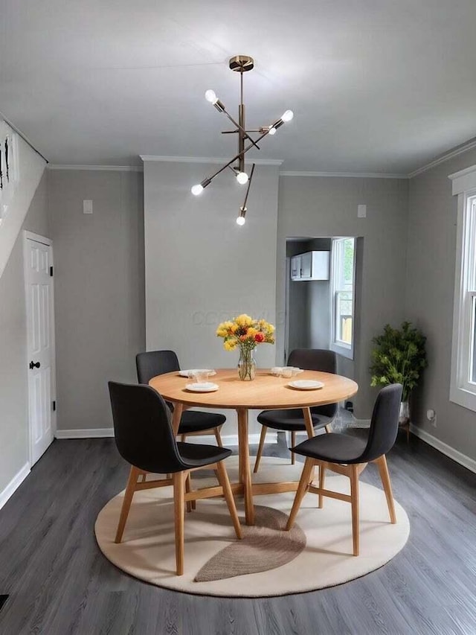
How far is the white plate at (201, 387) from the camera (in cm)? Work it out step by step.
Opposite edges: (184, 387), (218, 387)
Actual size ≈ 19.8 cm
Apparent size = 218 − 184 = 34 px
Focal length ≈ 450 px
Depth = focal length × actual size ÷ apparent size = 450 × 19.8 ÷ 34 = 262.1 cm
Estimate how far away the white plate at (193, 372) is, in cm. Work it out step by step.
Opposite edges: (178, 374), (216, 373)
Actual size ≈ 26.7 cm
Apparent size = √((216 − 178)² + (374 − 373)²) = 38 px
Depth = focal length × actual size ÷ apparent size = 450 × 26.7 ÷ 38 = 316.2 cm
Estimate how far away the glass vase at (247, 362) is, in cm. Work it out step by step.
Opposite edges: (246, 348), (246, 380)
Actual size ≈ 21.6 cm
Apparent size = 380 − 348 = 32 px
Depth = focal length × actual size ÷ apparent size = 450 × 21.6 ÷ 32 = 303.8 cm
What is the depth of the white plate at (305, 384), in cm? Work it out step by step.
Opposite edges: (287, 385), (324, 385)
Actual size ≈ 22.6 cm
Apparent size = 324 − 287 = 37 px
Depth = focal length × actual size ÷ apparent size = 450 × 22.6 ÷ 37 = 274.9 cm
